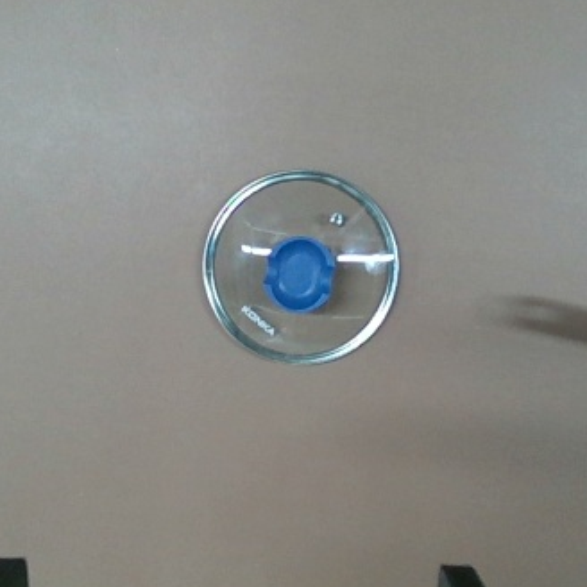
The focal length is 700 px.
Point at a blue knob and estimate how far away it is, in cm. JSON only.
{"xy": [301, 263], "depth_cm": 56.4}
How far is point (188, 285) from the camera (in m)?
0.627
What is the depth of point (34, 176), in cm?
61.4
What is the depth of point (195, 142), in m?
0.604
